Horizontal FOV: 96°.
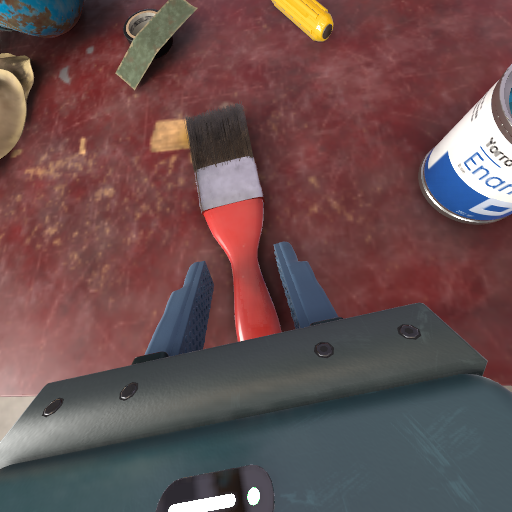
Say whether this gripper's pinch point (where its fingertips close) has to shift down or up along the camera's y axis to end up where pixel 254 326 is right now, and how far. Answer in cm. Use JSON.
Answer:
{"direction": "down", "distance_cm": 4.2}

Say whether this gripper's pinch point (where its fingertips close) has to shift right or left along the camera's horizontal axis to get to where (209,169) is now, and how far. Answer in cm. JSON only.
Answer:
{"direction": "left", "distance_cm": 2.9}

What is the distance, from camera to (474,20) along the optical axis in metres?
0.217

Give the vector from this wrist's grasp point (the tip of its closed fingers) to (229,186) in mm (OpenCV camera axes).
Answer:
(-12, -60, 28)

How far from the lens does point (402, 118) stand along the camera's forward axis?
0.200 metres

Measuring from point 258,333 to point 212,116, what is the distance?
0.184 metres

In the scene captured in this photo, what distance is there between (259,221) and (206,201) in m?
0.045

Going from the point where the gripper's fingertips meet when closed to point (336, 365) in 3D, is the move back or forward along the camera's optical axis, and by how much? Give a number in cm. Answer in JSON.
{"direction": "back", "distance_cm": 10.0}

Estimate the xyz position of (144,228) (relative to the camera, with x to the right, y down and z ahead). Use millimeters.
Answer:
(-95, -23, 197)

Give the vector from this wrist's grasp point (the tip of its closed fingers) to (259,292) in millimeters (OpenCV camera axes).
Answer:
(11, 20, 9)

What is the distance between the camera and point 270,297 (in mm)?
164

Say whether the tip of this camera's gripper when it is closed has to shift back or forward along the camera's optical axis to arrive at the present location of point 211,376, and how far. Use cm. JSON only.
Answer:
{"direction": "back", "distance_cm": 9.5}

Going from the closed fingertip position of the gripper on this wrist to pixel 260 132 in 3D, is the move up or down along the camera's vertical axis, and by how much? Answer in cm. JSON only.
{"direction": "up", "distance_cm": 11.8}

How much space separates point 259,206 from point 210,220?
40mm

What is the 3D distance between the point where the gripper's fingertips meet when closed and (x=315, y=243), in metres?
0.064

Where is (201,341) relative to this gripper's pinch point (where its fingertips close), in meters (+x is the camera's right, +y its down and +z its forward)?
(-0.017, 0.034, -0.045)

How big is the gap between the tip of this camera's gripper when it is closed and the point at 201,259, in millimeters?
49

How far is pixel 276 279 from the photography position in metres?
0.177

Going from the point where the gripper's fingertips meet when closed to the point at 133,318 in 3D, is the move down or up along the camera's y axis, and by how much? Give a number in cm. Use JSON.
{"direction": "down", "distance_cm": 4.3}

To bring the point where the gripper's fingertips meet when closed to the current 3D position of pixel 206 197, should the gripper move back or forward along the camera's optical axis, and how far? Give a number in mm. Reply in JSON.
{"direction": "forward", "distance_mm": 29}
